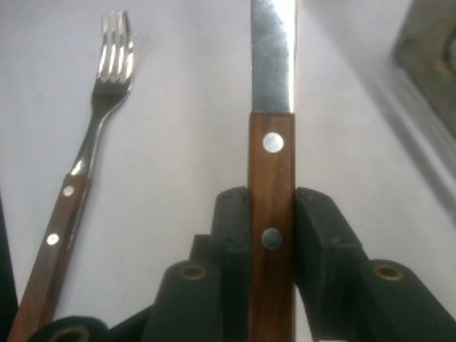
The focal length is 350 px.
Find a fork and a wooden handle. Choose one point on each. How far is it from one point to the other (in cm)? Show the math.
Fork: pixel (111, 84), depth ≈ 21.6 cm
Wooden handle: pixel (45, 281), depth ≈ 17.4 cm
Gap in the image plane ≈ 11.3 cm
Depth gap = 21.6 − 17.4 = 4.2 cm
Straight-line distance = √(gap in the image plane² + depth gap²) = √(11.3² + 4.2²) = 12.1 cm
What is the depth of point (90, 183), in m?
0.198
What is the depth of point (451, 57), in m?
0.159
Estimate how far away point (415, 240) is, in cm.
17.1
